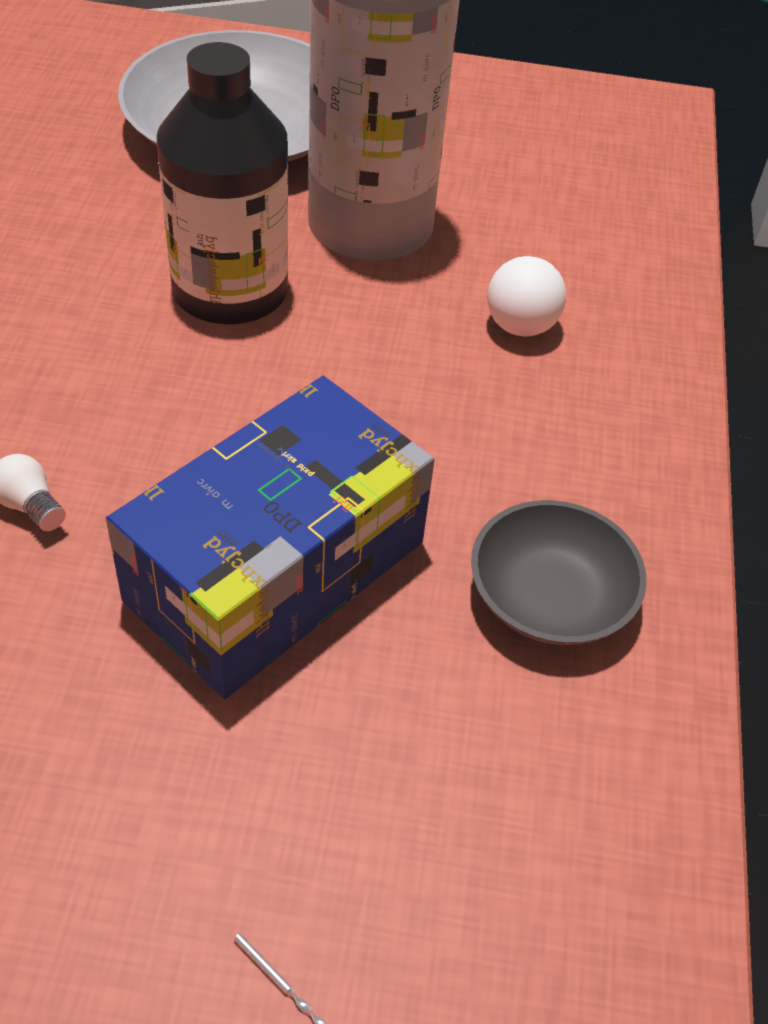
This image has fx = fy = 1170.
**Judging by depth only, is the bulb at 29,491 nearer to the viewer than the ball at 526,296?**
yes

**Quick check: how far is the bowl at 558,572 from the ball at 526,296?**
16.1 cm

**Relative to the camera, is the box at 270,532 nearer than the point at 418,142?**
yes

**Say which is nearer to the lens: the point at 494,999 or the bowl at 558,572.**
the point at 494,999

